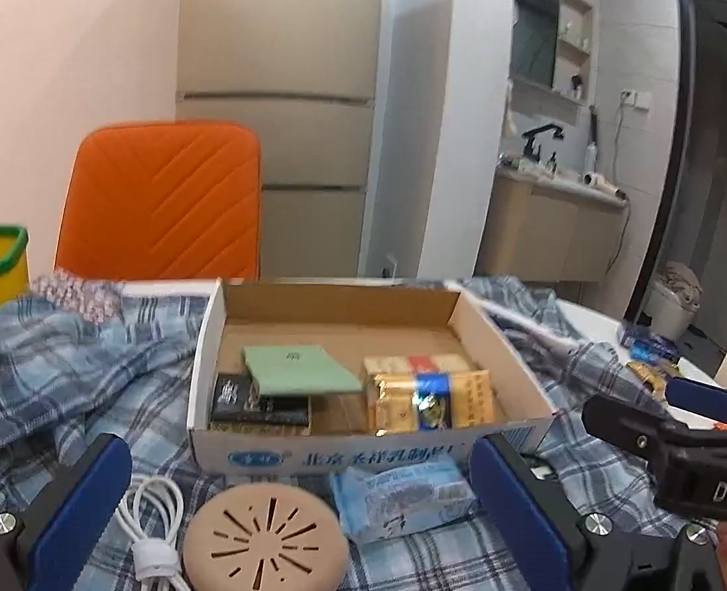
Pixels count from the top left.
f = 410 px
What's the depth to point (635, 238)?
Answer: 1697 millimetres
From where the camera sits, does point (382, 555) lie nearer than point (627, 381)?
Answer: yes
distance camera point (253, 1)
Answer: 798 millimetres
